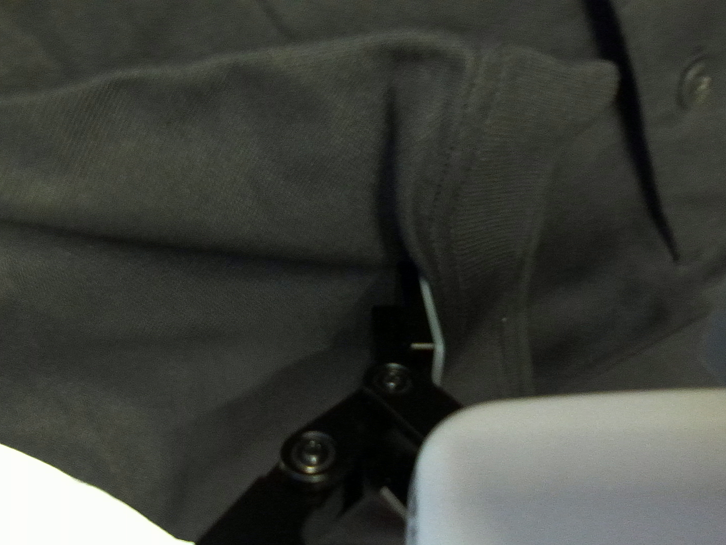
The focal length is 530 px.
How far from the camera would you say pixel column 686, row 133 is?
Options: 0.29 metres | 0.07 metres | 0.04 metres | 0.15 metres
0.15 metres

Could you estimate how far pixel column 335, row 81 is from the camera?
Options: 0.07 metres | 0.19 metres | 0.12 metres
0.12 metres

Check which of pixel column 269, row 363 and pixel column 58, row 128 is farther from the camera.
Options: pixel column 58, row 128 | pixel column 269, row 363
pixel column 269, row 363

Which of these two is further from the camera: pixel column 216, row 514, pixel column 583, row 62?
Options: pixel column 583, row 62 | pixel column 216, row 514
pixel column 216, row 514

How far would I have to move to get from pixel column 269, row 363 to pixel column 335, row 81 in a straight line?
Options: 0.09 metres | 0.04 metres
0.09 metres

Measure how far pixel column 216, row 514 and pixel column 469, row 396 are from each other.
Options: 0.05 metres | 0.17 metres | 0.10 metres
0.10 metres

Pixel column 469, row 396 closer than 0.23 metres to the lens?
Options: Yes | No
Yes

